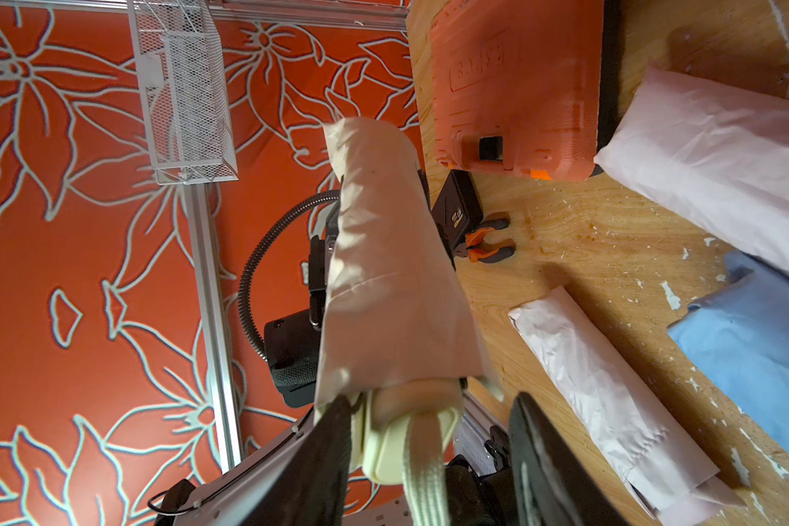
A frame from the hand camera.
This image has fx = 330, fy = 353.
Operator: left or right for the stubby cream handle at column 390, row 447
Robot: Left.
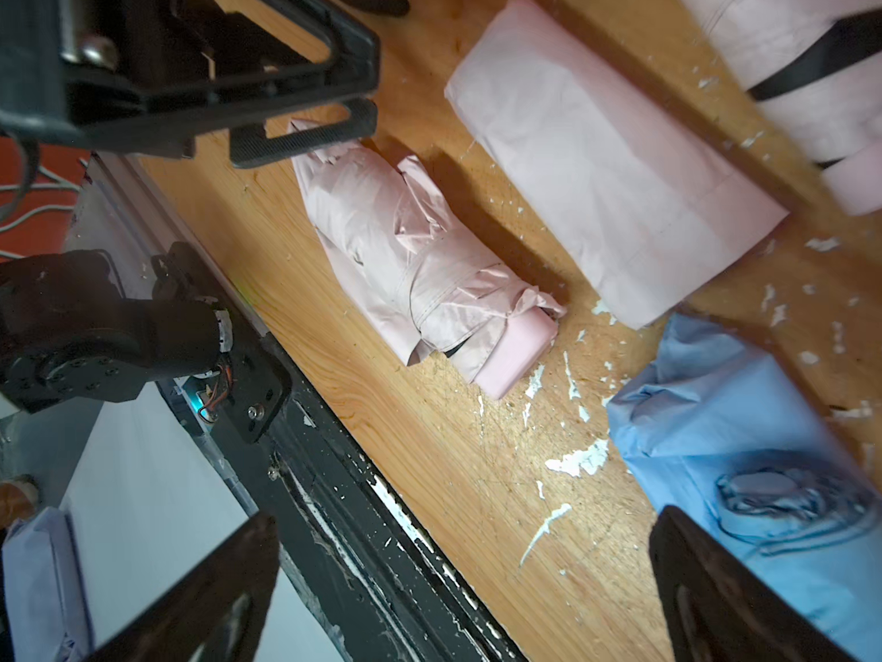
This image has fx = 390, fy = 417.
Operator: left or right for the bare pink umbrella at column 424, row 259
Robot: Left.
